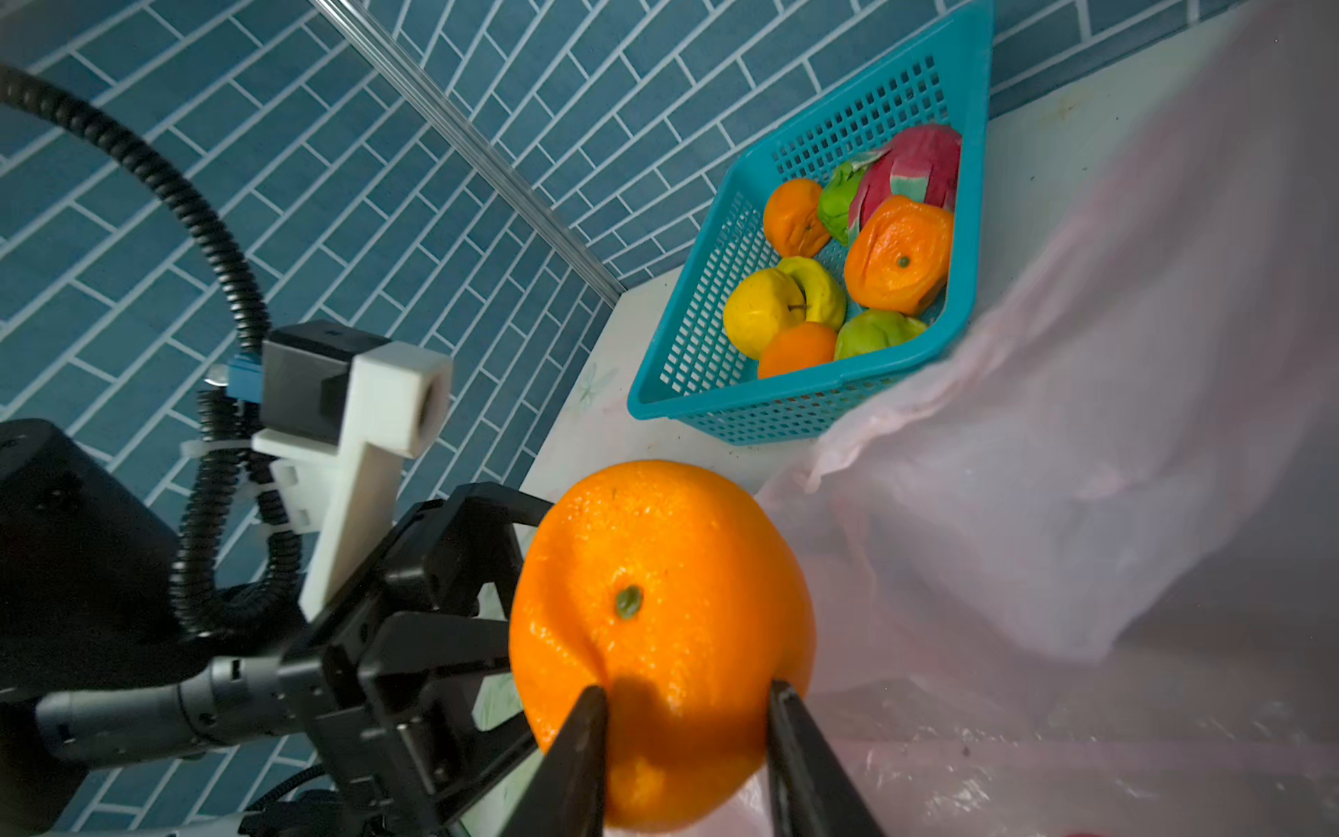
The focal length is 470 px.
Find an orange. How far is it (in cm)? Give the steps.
Pixel: (660, 615)
Edges: (549, 511), (764, 758)
Span in pixels = √((764 - 549)² + (758 - 511)²) = 327 px
True span ≈ 6.6 cm
Distance from the camera = focal length × true span / span in pixels = 470 × 6.6 / 327 = 9.5 cm
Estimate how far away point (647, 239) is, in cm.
81.7
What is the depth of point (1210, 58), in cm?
33.5
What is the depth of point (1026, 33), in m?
0.429
